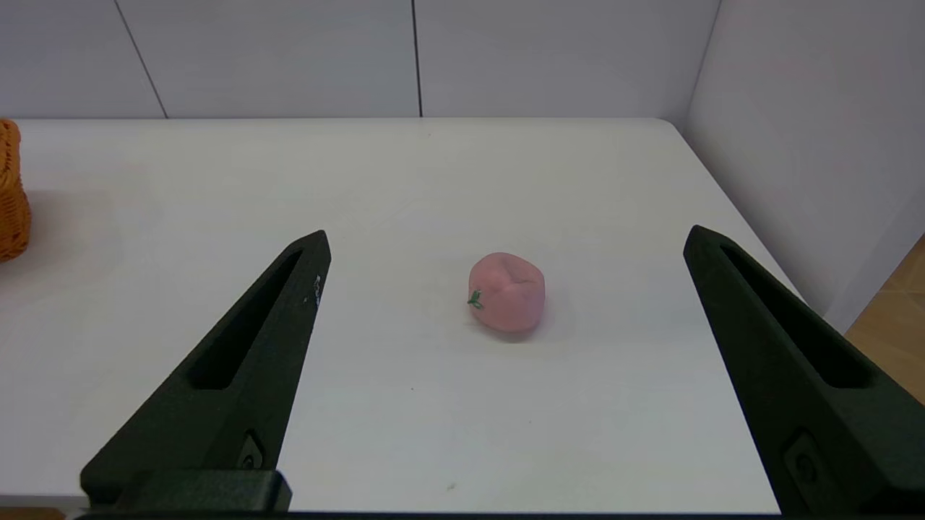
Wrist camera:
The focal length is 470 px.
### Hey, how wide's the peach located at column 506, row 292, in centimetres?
To fit around the peach located at column 506, row 292, the fingers should spread 5.3 cm.

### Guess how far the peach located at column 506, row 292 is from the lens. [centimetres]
Measured from the camera, the peach located at column 506, row 292 is 30.7 cm away.

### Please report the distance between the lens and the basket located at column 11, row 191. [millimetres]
The range from the camera to the basket located at column 11, row 191 is 400 mm.

